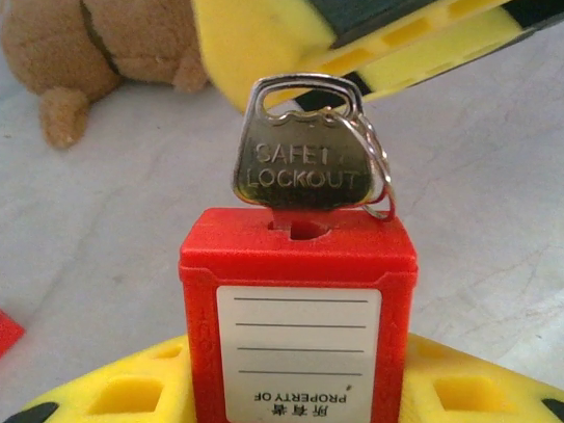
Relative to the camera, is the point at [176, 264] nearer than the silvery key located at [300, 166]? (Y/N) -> N
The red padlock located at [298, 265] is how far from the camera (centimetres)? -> Approximately 6.4 cm.
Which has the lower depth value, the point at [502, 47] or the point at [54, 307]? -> The point at [502, 47] is nearer.
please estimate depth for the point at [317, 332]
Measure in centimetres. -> 6.8 cm or so.
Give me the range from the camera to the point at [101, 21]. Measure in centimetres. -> 38.6 cm from the camera.
